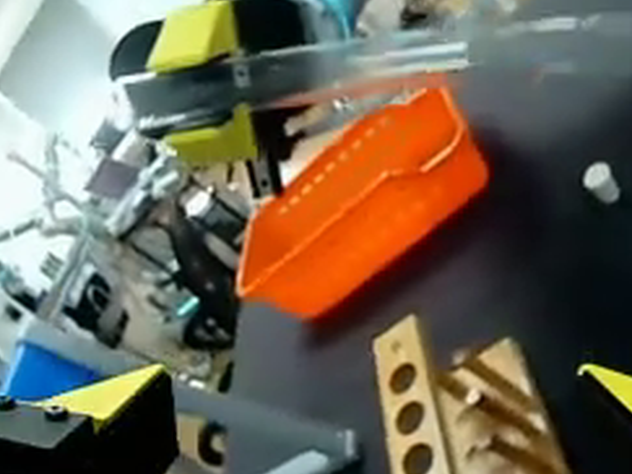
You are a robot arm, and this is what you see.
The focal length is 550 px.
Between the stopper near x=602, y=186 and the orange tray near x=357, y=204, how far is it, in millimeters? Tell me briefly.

distance from the orange tray near x=357, y=204 to the stopper near x=602, y=186 is roughly 220 millimeters

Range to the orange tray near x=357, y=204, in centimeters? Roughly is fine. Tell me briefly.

In camera coordinates, the orange tray near x=357, y=204 has a depth of 51 centimeters.

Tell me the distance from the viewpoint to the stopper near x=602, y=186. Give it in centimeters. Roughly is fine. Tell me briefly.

The camera sees the stopper near x=602, y=186 at a depth of 39 centimeters.

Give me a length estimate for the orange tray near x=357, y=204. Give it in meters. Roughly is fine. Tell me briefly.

The estimate for the length of the orange tray near x=357, y=204 is 0.31 meters.

